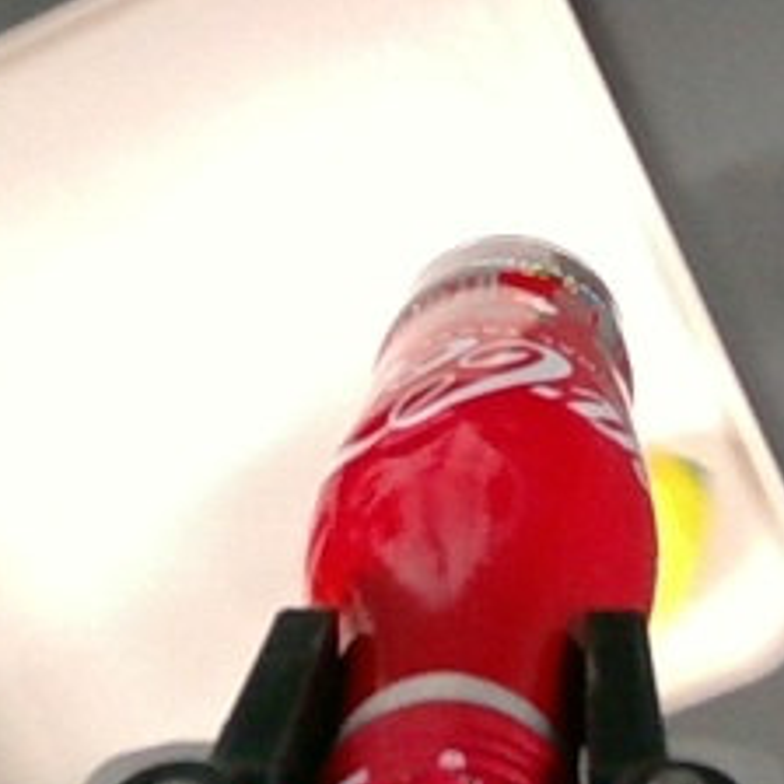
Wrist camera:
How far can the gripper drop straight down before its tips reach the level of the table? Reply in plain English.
I'd estimate 241 mm.
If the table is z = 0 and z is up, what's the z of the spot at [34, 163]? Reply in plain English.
It's 0 mm up.
